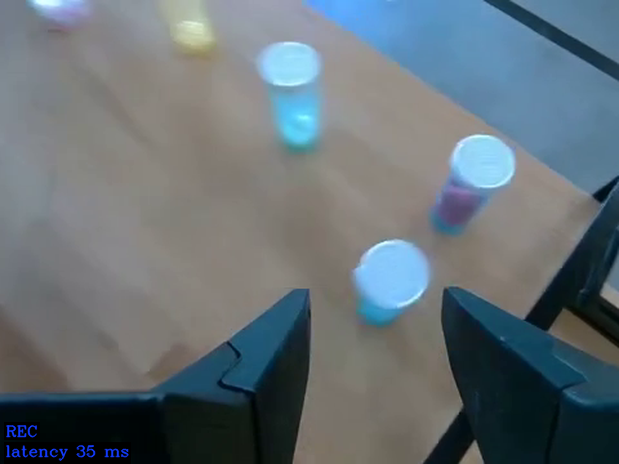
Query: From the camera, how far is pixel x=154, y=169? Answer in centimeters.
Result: Approximately 25.2 cm.
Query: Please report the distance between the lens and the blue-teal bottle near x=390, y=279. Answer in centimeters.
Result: That's 16.4 cm.
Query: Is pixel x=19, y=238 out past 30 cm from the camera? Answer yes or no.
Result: Yes.
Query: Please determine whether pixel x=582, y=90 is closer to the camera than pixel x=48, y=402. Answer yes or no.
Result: No.
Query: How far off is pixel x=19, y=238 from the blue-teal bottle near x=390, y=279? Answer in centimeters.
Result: It comes to 38.0 cm.
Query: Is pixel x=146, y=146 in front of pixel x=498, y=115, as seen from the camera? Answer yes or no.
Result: Yes.
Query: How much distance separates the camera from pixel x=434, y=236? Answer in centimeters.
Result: 22.9 cm or so.
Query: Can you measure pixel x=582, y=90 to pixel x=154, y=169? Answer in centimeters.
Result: My estimate is 169.9 cm.
